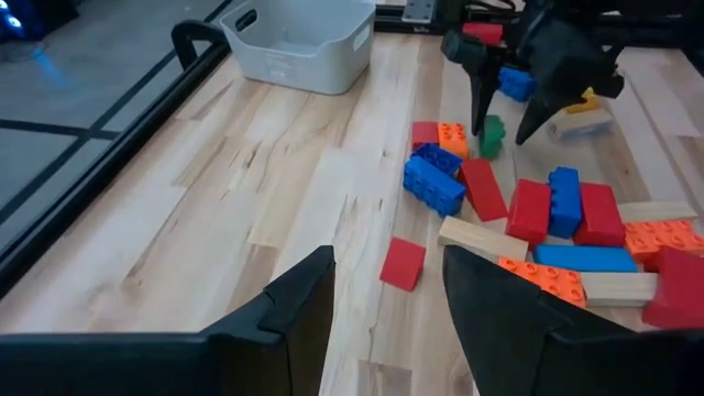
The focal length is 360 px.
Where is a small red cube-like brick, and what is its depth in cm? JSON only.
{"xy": [402, 270], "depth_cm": 30.6}
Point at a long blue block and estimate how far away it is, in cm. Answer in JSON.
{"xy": [587, 259], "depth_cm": 30.0}
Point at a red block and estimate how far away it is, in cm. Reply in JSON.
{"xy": [475, 176], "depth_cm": 36.4}
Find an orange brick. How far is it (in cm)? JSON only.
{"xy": [558, 281], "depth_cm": 28.3}
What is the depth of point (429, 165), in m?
0.359
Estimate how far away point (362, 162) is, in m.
0.412
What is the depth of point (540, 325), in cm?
6.0
